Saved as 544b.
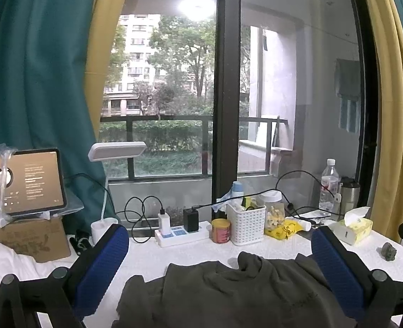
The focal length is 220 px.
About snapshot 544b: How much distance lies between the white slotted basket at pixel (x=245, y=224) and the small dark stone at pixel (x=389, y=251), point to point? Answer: 43.5 centimetres
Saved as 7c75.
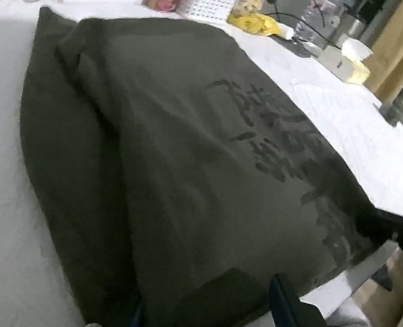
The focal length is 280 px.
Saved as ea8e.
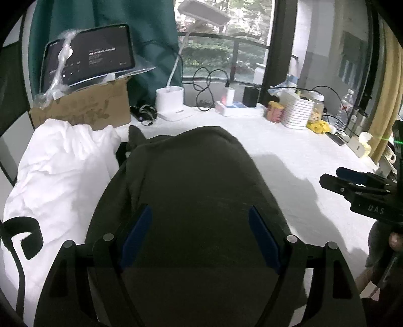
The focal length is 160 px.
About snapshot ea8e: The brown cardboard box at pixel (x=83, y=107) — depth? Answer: 25.6 centimetres
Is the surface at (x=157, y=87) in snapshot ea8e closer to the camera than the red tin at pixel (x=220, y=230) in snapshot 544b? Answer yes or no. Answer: Yes
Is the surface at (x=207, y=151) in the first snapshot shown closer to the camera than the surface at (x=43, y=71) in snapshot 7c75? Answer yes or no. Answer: No
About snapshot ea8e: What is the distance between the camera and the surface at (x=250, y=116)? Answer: 47.2 centimetres
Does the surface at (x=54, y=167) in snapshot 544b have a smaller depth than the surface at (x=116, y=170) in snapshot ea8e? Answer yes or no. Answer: No
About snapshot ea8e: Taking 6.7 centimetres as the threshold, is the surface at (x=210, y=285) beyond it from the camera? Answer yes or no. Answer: Yes
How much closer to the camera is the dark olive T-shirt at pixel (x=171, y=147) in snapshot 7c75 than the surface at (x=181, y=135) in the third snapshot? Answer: 12.2 centimetres
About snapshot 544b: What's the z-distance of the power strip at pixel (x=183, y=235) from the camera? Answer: 61.6 centimetres
